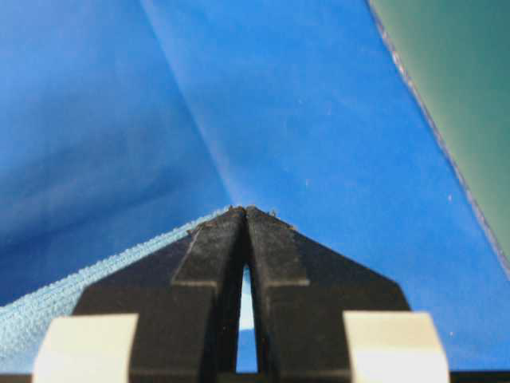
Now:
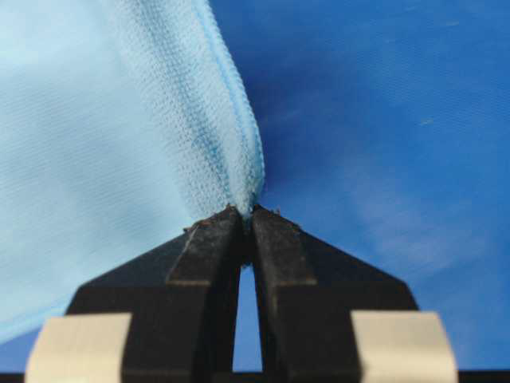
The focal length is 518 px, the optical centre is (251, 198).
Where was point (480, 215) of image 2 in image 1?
hidden
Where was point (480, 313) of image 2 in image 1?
hidden
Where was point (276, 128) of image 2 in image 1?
[174, 189]
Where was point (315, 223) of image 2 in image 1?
hidden
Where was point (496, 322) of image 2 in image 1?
hidden
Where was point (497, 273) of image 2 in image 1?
hidden
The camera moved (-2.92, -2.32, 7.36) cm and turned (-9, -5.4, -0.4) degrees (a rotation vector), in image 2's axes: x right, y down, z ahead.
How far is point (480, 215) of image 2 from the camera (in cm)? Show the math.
Same point in image 1: hidden, so can't triangulate
Depth ≈ 24.6 cm
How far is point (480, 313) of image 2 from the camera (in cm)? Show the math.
Same point in image 1: hidden, so can't triangulate
Depth ≈ 23.5 cm
